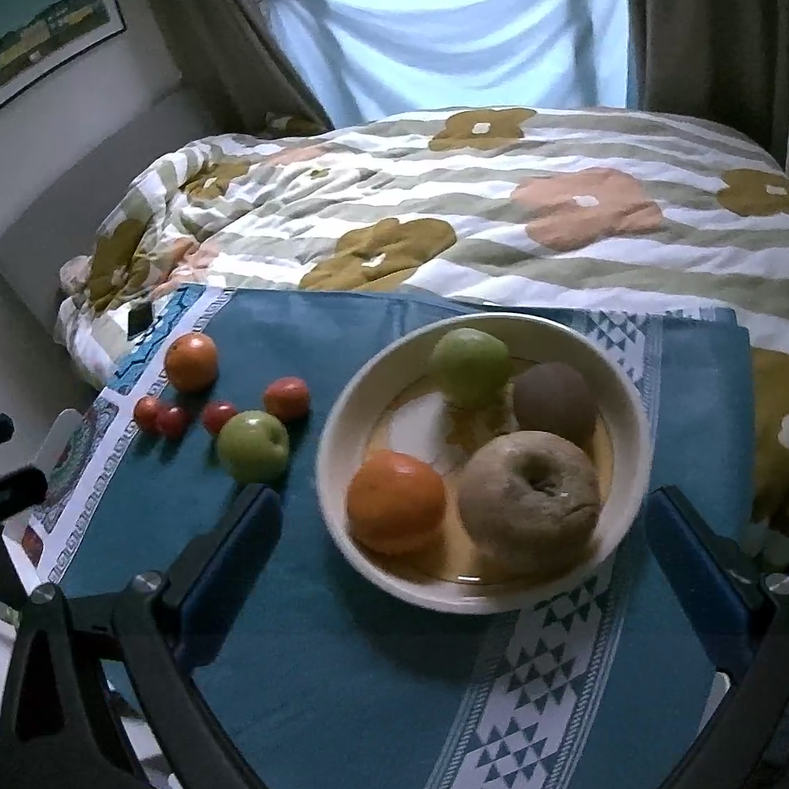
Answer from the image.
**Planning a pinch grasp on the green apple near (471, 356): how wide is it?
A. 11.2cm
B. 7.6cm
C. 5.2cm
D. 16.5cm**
C.

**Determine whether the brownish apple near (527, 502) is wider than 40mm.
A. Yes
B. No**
A.

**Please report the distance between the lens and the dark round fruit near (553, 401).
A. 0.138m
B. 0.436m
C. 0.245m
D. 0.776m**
C.

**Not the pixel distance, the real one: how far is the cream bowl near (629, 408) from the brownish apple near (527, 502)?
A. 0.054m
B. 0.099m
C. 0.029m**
B.

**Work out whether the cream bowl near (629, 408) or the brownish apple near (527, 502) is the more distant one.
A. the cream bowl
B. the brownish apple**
A.

